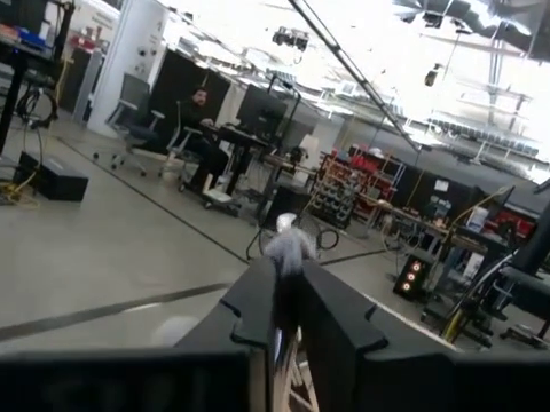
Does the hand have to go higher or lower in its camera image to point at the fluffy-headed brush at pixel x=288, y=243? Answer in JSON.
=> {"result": "up"}
